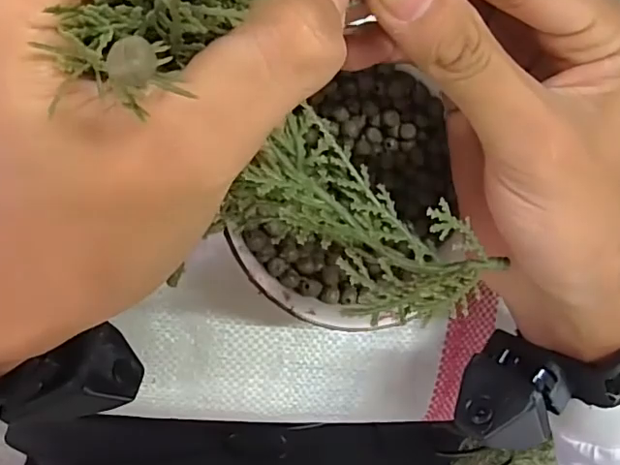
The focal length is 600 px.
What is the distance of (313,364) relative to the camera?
0.283m

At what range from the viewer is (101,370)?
0.662 ft

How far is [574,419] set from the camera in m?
0.272

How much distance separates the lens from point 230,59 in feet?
0.343

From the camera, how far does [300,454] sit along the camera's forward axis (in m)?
0.488

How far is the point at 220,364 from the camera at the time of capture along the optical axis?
0.898 ft

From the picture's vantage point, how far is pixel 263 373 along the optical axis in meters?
0.280

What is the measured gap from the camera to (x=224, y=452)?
18.39 inches

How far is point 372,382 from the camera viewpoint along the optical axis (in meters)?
0.293
